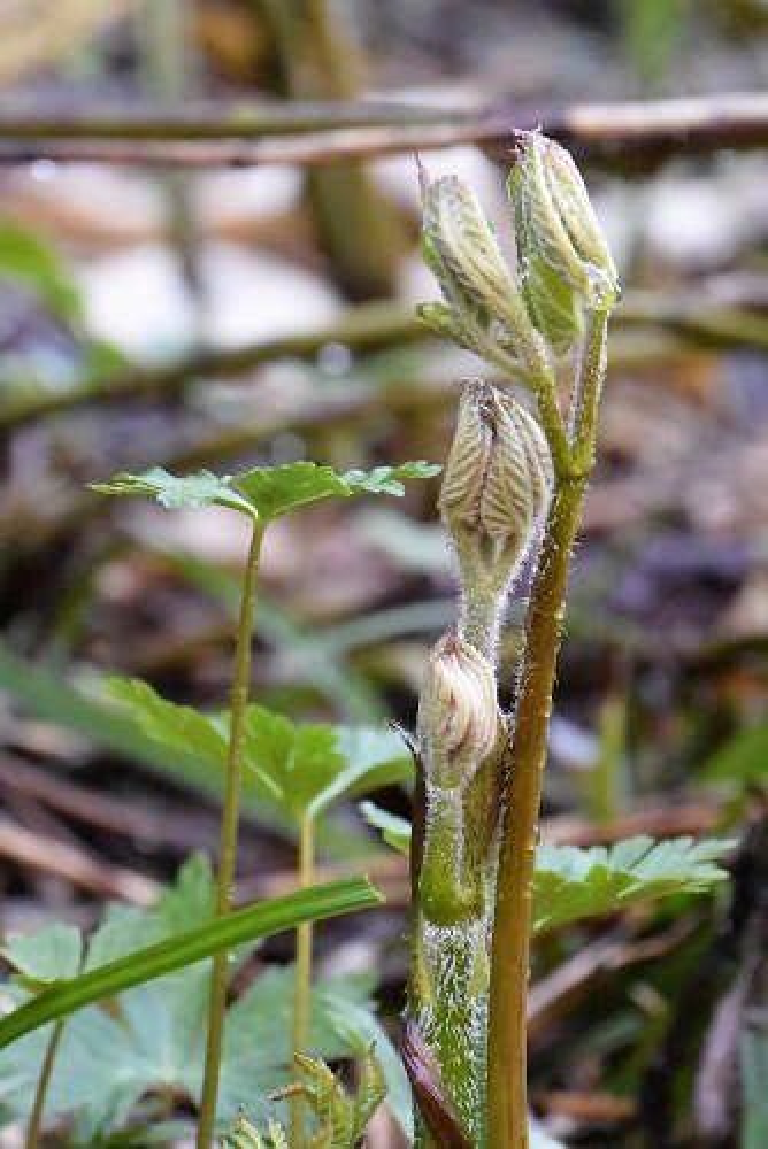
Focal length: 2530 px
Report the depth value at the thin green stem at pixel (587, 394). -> around 36.0cm
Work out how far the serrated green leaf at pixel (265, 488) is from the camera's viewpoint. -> around 39.4cm
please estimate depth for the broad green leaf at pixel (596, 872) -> around 40.3cm
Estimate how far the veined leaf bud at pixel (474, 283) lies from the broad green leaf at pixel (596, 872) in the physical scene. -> around 10.1cm
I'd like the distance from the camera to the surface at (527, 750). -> around 36.7cm
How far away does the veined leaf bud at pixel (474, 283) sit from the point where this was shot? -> around 36.0cm
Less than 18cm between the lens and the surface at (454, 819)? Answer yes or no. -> no
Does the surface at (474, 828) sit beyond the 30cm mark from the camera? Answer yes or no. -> yes
